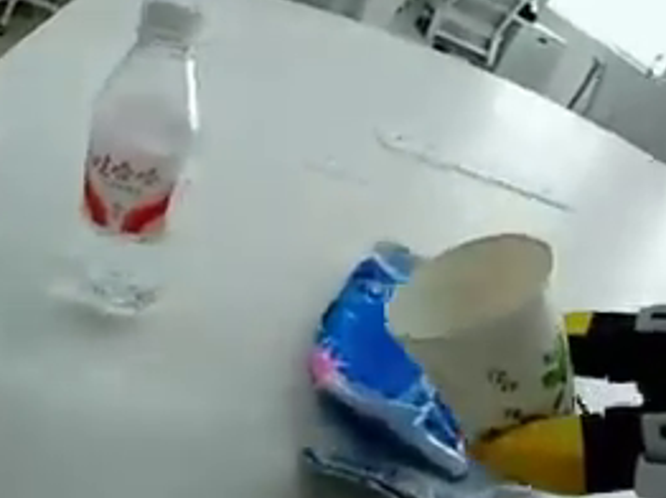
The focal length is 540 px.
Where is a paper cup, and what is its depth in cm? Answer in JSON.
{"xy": [474, 316], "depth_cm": 18.2}
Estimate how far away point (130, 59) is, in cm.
19.2
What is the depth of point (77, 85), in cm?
42.6
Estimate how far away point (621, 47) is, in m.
3.326
